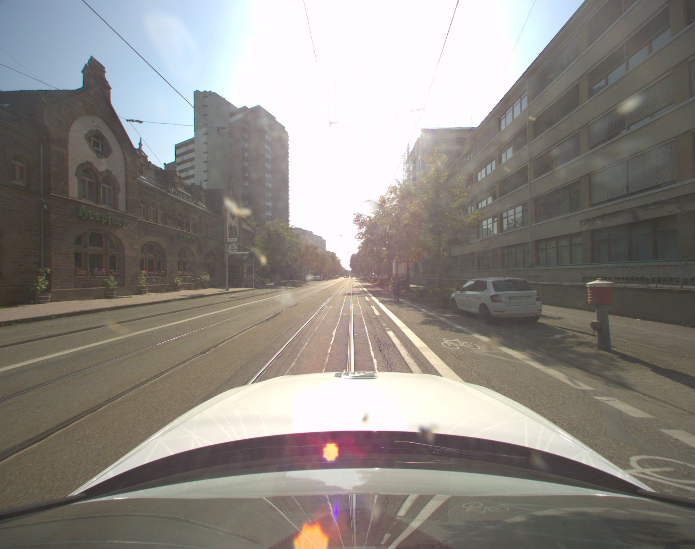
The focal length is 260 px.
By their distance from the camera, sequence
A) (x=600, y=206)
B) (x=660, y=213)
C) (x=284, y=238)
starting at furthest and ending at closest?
(x=284, y=238), (x=600, y=206), (x=660, y=213)

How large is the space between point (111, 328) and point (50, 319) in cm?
313

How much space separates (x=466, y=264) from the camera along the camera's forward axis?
41550 millimetres

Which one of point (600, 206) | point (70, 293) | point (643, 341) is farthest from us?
point (600, 206)

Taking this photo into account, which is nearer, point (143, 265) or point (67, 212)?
point (67, 212)

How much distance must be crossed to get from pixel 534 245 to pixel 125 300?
3275 cm

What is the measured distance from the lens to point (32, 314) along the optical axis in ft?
30.9

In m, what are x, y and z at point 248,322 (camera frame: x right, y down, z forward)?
(-3.53, 1.64, 8.82)

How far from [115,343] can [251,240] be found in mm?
35328

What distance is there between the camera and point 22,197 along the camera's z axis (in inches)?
472

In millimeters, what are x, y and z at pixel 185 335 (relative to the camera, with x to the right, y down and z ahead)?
(-4534, 1663, 7047)

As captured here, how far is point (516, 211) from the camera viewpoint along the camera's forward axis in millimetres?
28573

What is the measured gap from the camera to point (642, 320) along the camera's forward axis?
7695 millimetres

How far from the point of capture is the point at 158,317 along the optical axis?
1066 centimetres

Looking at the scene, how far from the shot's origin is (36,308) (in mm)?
10901

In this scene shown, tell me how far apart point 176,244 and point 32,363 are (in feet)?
67.0

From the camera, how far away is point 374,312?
10.6 metres

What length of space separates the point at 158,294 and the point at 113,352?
636 inches

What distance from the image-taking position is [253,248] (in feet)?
131

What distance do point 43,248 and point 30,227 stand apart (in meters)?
1.01

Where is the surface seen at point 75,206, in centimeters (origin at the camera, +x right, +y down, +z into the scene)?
(-1479, -350, 1388)

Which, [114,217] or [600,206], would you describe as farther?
[600,206]

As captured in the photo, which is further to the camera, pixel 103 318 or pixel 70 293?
pixel 70 293
